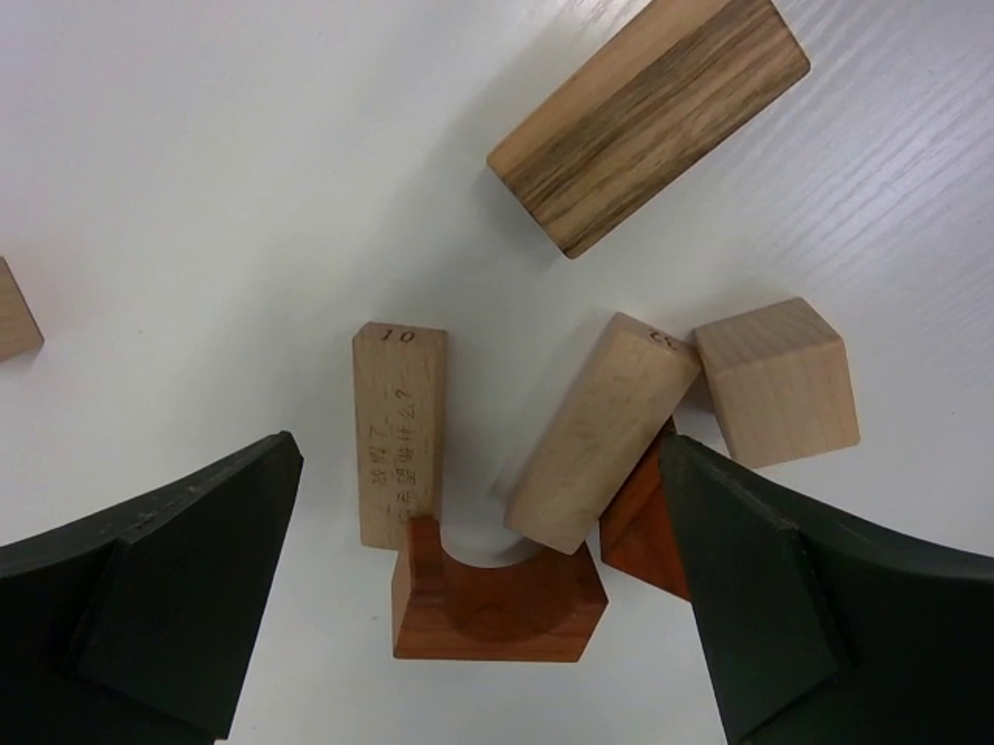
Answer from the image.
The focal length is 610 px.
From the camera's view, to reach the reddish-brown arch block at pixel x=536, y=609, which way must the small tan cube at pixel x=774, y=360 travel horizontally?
left
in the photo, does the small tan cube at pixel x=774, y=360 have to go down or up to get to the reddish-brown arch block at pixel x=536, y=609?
down
